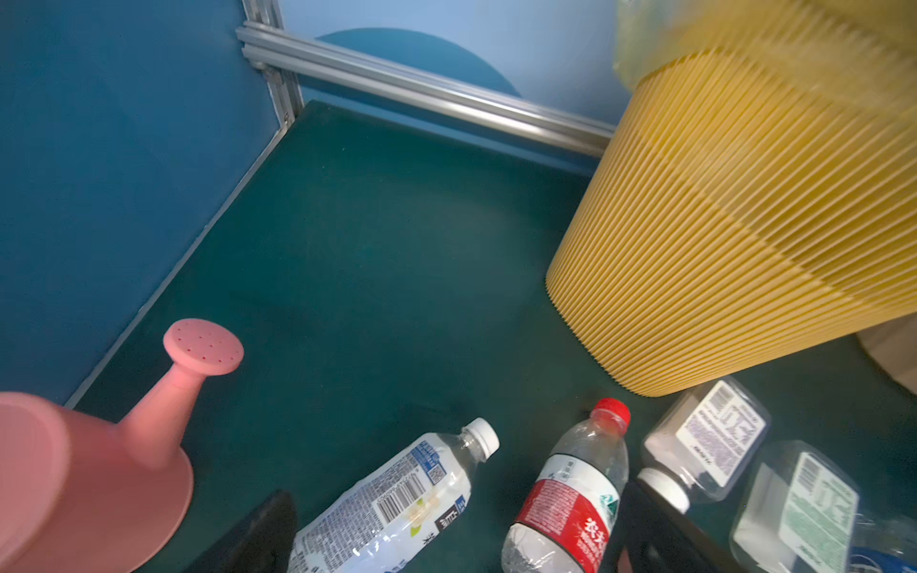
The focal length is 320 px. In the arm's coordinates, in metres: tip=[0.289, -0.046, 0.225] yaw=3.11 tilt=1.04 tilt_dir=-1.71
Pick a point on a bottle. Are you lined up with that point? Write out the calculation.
Bottle: at (383, 520)
Spot straight below the gripper: (408, 521)
Error right in the image ≈ -0.017 m
Error up in the image ≈ 0.000 m
Image right, in the arm's axes = (cos(yaw), sin(yaw)) = (cos(3.11), sin(3.11)) = (-1.000, 0.032)
Image up, in the arm's axes = (-sin(yaw), cos(yaw)) = (-0.032, -1.000)
Move = error right × image right + error up × image up = -0.017 × (-1.000, 0.032) + 0.000 × (-0.032, -1.000) = (0.017, -0.001) m
New position = tip + move = (0.289, -0.046) + (0.017, -0.001) = (0.306, -0.047) m
Length of the move = √(0.017² + (-0.001)²) = 0.017 m
Lined up (within 0.02 m)? 0.017 < 0.02, so yes
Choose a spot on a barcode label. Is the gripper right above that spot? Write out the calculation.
Barcode label: at (409, 490)
Spot straight below the gripper: (408, 521)
Error right in the image ≈ -0.001 m
Error up in the image ≈ 0.017 m
Image right, in the arm's axes = (cos(yaw), sin(yaw)) = (cos(3.11), sin(3.11)) = (-1.000, 0.032)
Image up, in the arm's axes = (-sin(yaw), cos(yaw)) = (-0.032, -1.000)
Move = error right × image right + error up × image up = -0.001 × (-1.000, 0.032) + 0.017 × (-0.032, -1.000) = (0.000, -0.017) m
New position = tip + move = (0.289, -0.046) + (0.000, -0.017) = (0.289, -0.063) m
Length of the move = √(0.000² + (-0.017)²) = 0.017 m
Lined up (within 0.02 m)? 0.017 < 0.02, so yes
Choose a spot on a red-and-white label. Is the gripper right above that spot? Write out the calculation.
Red-and-white label: at (571, 504)
Spot straight below the gripper: (408, 521)
Error right in the image ≈ 0.118 m
Error up in the image ≈ 0.009 m
Image right, in the arm's axes = (cos(yaw), sin(yaw)) = (cos(3.11), sin(3.11)) = (-1.000, 0.032)
Image up, in the arm's axes = (-sin(yaw), cos(yaw)) = (-0.032, -1.000)
Move = error right × image right + error up × image up = 0.118 × (-1.000, 0.032) + 0.009 × (-0.032, -1.000) = (-0.118, -0.005) m
New position = tip + move = (0.289, -0.046) + (-0.118, -0.005) = (0.171, -0.051) m
Length of the move = √((-0.118)² + (-0.005)²) = 0.118 m
Lined up (within 0.02 m)? 0.118 ≥ 0.02, so no
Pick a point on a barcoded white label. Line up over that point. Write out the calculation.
Barcoded white label: at (724, 424)
Spot straight below the gripper: (408, 521)
Error right in the image ≈ 0.304 m
Error up in the image ≈ 0.074 m
Image right, in the arm's axes = (cos(yaw), sin(yaw)) = (cos(3.11), sin(3.11)) = (-1.000, 0.032)
Image up, in the arm's axes = (-sin(yaw), cos(yaw)) = (-0.032, -1.000)
Move = error right × image right + error up × image up = 0.304 × (-1.000, 0.032) + 0.074 × (-0.032, -1.000) = (-0.306, -0.064) m
New position = tip + move = (0.289, -0.046) + (-0.306, -0.064) = (-0.017, -0.110) m
Length of the move = √((-0.306)² + (-0.064)²) = 0.313 m
Lined up before the move (within 0.02 m)? 0.313 ≥ 0.02, so no
